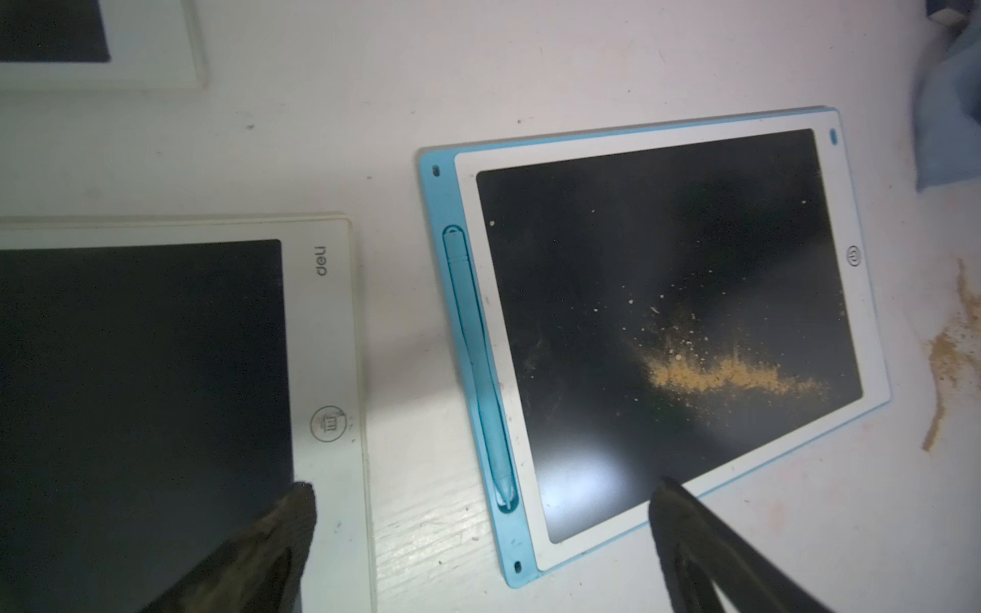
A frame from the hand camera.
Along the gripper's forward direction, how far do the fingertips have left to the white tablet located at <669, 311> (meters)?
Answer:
0.104 meters
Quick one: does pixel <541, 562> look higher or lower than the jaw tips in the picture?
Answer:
lower
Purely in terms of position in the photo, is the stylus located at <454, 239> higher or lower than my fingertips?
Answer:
higher
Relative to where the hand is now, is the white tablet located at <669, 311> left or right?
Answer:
right
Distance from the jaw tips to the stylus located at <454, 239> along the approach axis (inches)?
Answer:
3.5 inches
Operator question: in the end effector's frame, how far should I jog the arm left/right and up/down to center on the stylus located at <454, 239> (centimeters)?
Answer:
1.4 centimeters left, then 4.1 centimeters up
